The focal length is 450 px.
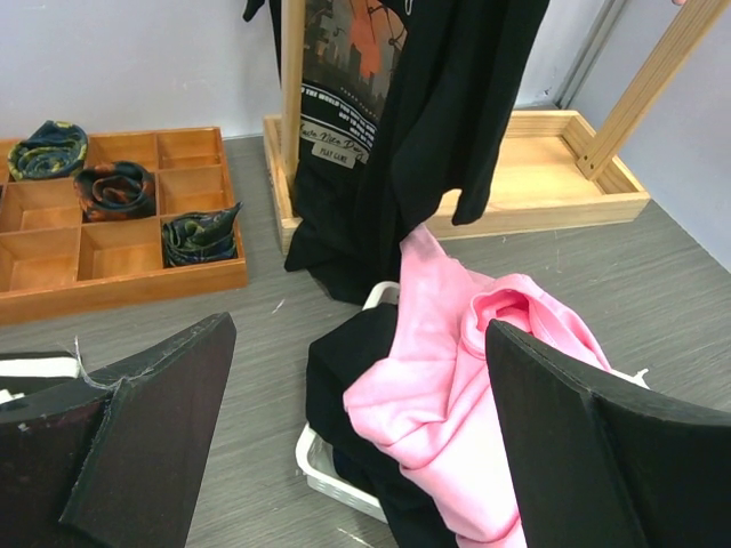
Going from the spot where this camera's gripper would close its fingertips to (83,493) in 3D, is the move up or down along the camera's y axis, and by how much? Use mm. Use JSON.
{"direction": "down", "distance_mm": 18}

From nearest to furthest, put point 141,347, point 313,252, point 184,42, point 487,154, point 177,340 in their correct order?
point 177,340 → point 487,154 → point 141,347 → point 313,252 → point 184,42

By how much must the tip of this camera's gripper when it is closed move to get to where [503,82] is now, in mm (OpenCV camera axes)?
(89, -140, 132)

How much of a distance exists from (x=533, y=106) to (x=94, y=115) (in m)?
0.81

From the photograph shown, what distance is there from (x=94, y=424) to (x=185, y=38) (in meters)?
0.66

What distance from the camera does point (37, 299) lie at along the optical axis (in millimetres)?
454

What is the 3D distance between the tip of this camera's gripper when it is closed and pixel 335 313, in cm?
39.1

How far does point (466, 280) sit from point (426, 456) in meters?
0.20

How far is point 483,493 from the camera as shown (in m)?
0.26

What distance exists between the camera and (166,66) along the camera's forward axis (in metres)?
0.61

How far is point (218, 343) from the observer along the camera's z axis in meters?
0.14

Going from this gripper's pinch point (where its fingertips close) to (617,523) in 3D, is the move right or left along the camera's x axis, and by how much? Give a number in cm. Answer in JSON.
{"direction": "right", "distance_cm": 4.5}

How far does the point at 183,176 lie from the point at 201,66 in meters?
0.17

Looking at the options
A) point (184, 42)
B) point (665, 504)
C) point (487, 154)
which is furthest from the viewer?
point (184, 42)

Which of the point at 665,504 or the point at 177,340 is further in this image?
the point at 177,340

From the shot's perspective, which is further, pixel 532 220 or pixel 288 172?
pixel 532 220

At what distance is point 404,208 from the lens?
382 mm

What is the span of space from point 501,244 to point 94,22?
60.3 centimetres

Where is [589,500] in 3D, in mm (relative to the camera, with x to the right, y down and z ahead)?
(42, 42, 82)

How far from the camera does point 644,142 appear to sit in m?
0.82

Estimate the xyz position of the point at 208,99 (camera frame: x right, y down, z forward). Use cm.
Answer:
(-23.7, -26.7, 67.2)

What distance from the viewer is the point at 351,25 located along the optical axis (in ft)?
1.33

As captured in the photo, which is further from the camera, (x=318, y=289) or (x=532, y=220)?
(x=532, y=220)

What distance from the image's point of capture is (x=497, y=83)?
284 millimetres

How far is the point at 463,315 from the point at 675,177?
63.9 cm

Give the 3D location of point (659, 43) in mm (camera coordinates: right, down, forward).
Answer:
(405, -320, 609)

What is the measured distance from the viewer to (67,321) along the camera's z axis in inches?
19.00
